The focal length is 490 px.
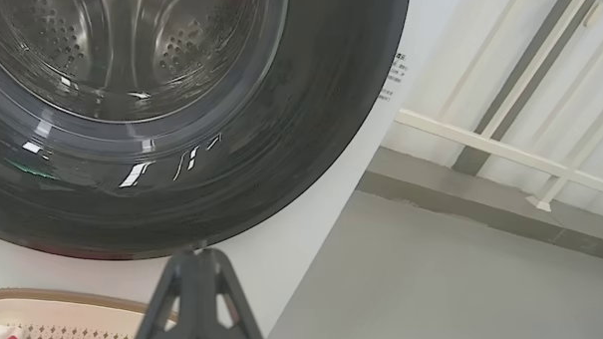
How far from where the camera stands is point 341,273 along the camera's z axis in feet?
3.31

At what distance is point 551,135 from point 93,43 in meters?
1.63

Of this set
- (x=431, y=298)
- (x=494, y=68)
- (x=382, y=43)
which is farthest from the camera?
(x=494, y=68)

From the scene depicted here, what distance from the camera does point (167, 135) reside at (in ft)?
1.50

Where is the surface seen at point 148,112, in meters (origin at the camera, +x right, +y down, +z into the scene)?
(-0.147, -0.055, 0.452)

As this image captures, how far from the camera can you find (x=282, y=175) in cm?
44.4

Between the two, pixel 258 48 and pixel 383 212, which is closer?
pixel 258 48

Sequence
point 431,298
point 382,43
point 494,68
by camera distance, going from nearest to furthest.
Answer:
1. point 382,43
2. point 431,298
3. point 494,68

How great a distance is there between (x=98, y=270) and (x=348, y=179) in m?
0.28

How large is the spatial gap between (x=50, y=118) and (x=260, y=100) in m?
0.20

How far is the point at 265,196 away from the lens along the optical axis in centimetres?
44.9

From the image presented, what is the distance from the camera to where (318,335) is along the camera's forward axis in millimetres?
817

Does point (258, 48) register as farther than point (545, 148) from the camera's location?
No

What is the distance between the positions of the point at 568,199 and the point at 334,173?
5.368 ft

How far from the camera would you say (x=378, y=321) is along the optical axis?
927 millimetres

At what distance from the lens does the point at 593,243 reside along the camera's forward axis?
171.2 centimetres

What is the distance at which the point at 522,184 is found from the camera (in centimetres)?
181.6

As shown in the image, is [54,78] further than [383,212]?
No

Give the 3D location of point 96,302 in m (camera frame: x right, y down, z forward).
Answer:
(-0.226, 0.149, 0.505)

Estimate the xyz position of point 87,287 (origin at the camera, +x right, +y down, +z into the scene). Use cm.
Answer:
(-23.4, 13.2, 50.1)

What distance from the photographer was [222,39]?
0.43 meters

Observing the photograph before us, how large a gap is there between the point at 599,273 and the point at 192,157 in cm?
159.3

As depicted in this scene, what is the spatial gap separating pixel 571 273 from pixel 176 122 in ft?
4.76
